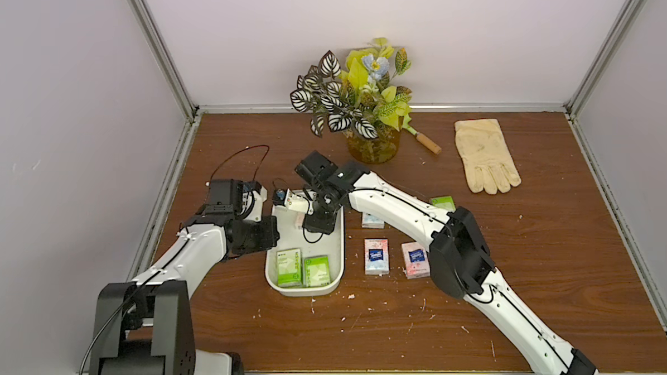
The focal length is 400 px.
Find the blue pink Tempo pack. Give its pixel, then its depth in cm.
(376, 249), 91.3 cm
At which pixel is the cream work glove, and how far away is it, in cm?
(491, 168), 108.1 cm
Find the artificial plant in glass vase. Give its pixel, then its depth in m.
(361, 97), 0.945 m
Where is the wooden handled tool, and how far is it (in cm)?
(429, 145), 112.8 cm
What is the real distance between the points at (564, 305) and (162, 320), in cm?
79.8
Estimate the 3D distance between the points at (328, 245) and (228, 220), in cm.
29.3
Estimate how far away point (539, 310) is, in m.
0.857
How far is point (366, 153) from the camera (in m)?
1.098
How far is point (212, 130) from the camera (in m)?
1.216
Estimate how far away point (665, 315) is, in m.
0.892
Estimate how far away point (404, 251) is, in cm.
91.7
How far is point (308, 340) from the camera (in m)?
0.833
